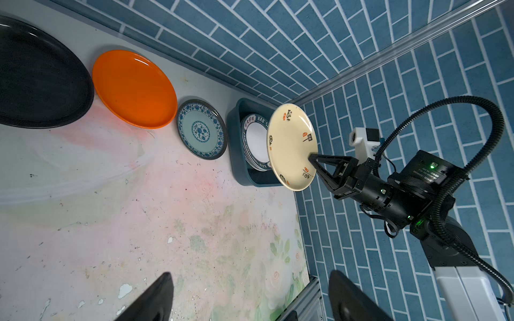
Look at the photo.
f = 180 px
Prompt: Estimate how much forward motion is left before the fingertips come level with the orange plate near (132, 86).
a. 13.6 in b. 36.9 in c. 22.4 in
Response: a. 13.6 in

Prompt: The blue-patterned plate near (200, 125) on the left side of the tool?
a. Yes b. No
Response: a. Yes

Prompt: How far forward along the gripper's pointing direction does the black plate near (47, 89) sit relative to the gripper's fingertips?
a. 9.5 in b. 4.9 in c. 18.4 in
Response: a. 9.5 in

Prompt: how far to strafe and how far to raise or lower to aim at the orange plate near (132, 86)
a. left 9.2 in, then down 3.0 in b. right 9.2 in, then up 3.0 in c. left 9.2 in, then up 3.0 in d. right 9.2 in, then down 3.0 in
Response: c. left 9.2 in, then up 3.0 in

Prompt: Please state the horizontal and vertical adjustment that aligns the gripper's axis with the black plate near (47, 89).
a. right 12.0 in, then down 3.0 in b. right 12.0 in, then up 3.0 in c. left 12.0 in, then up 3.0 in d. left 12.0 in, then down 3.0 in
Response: c. left 12.0 in, then up 3.0 in

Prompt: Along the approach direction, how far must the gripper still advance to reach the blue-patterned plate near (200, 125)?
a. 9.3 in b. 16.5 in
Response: b. 16.5 in

